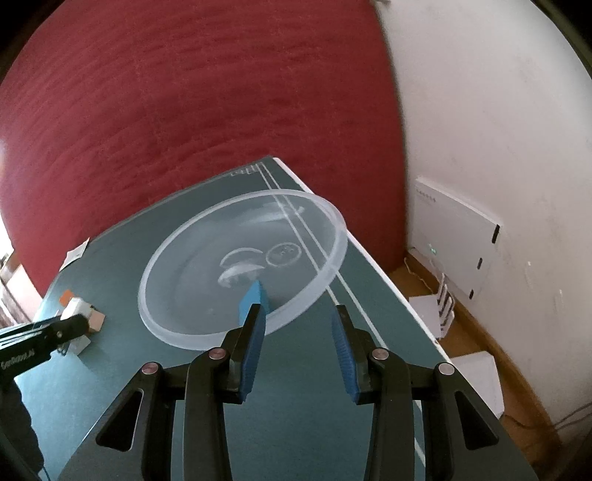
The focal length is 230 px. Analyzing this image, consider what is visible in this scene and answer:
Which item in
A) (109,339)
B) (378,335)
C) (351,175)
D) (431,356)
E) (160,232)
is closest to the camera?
(431,356)

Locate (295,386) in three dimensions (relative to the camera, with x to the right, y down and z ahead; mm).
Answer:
(-1, 90, 134)

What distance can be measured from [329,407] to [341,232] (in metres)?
0.140

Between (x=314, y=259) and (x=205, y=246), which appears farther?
(x=205, y=246)

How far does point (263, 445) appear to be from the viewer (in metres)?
0.103

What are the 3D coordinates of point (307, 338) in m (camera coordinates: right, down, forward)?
(0.007, 0.064, 0.163)

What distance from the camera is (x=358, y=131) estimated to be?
651 millimetres

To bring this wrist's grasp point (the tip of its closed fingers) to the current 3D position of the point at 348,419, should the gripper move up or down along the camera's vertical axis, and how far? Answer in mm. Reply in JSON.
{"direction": "down", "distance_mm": 65}

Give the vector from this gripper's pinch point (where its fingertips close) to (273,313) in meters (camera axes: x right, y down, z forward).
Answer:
(-0.017, 0.003, 0.015)

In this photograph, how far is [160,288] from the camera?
218 millimetres

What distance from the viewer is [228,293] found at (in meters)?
0.214

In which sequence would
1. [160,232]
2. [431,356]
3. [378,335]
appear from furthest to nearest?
[160,232] → [378,335] → [431,356]

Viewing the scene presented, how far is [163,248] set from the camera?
0.826 ft

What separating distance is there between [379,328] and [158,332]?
0.172 metres

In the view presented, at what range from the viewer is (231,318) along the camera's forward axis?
7.45 inches

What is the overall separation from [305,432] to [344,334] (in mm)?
78

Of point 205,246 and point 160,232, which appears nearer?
point 205,246

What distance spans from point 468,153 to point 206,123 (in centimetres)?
75.2

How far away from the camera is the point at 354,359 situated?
0.246ft

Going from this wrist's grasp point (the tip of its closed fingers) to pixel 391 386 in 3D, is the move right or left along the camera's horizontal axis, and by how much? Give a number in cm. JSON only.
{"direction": "right", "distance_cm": 2.9}

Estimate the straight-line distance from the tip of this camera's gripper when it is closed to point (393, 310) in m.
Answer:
0.082

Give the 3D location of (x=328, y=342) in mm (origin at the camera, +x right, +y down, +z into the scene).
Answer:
(22, 66, 157)

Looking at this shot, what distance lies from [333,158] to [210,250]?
54.9 centimetres

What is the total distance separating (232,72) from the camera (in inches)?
17.92

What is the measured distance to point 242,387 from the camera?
6.5 cm

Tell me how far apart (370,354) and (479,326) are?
2.898 feet

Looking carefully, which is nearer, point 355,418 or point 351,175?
point 355,418
